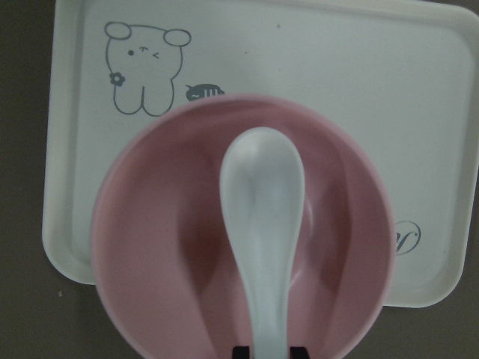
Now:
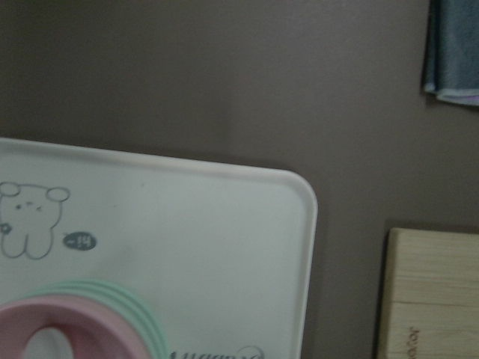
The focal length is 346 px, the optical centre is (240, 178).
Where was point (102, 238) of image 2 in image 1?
[232, 91]
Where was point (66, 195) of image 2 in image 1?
[187, 39]
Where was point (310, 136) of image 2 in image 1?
out of view
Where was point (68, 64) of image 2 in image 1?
out of view
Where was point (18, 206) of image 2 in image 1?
[130, 52]
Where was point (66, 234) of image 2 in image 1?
[189, 87]
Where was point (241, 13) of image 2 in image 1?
out of view
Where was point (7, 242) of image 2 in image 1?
[119, 96]
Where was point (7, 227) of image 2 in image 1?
[119, 78]
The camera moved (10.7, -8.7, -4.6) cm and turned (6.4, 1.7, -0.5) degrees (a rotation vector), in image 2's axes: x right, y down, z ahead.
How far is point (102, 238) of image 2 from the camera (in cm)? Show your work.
Same point in image 1: (232, 91)
Lens distortion: small
Without the rotation = (232, 91) rotated by (-6.4, -1.7, 0.5) degrees = (223, 131)
Shift in x = 223 - 102 = 121 px
Pixels from centre = 223 - 240 = -17 px
Depth = (focal length * move right - pixels from centre * move ahead) / shift = (346 * 10.7 - (-17) * (-4.6)) / 121 = (3702.2 - 78.2) / 121 = 3624 / 121 = 30.0 cm
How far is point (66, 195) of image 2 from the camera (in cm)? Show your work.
Same point in image 1: (187, 39)
Lens distortion: small
Without the rotation = (187, 39) rotated by (-6.4, -1.7, 0.5) degrees = (180, 81)
Shift in x = 180 - 66 = 114 px
Pixels from centre = 180 - 240 = -60 px
Depth = (focal length * move right - pixels from centre * move ahead) / shift = (346 * 10.7 - (-60) * (-4.6)) / 114 = (3702.2 - 276) / 114 = 3426.2 / 114 = 30.1 cm
